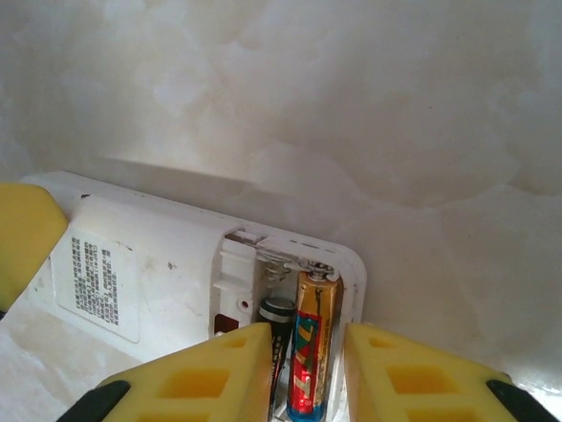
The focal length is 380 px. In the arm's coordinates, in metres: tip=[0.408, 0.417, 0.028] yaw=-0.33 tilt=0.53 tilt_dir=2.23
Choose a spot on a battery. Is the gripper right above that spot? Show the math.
Battery: pixel (315, 296)
Where the gripper would land: (308, 341)
Error right in the picture ≈ 0.002 m
Error up in the picture ≈ 0.012 m
Picture right, in the arm's axes = (cos(yaw), sin(yaw)) = (cos(-0.33), sin(-0.33)) = (0.946, -0.324)
Picture up, in the arm's axes = (-sin(yaw), cos(yaw)) = (0.324, 0.946)
Move = error right · picture right + error up · picture up = 0.002 · (0.946, -0.324) + 0.012 · (0.324, 0.946) = (0.006, 0.011) m
Goal = tip + move = (0.408, 0.417) + (0.006, 0.011) = (0.414, 0.428) m
Length of the move = √(0.006² + 0.011²) = 0.013 m
Lined up (within 0.02 m)? 0.013 < 0.02, so yes
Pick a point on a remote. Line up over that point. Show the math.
Remote: pixel (153, 243)
Where the gripper would land: (308, 341)
Error right in the picture ≈ -0.048 m
Error up in the picture ≈ 0.020 m
Picture right, in the arm's axes = (cos(yaw), sin(yaw)) = (cos(-0.33), sin(-0.33)) = (0.946, -0.324)
Picture up, in the arm's axes = (-sin(yaw), cos(yaw)) = (0.324, 0.946)
Move = error right · picture right + error up · picture up = -0.048 · (0.946, -0.324) + 0.020 · (0.324, 0.946) = (-0.039, 0.034) m
Goal = tip + move = (0.408, 0.417) + (-0.039, 0.034) = (0.369, 0.451) m
Length of the move = √((-0.039)² + 0.034²) = 0.052 m
Lined up before moving (within 0.02 m)? 0.052 ≥ 0.02, so no
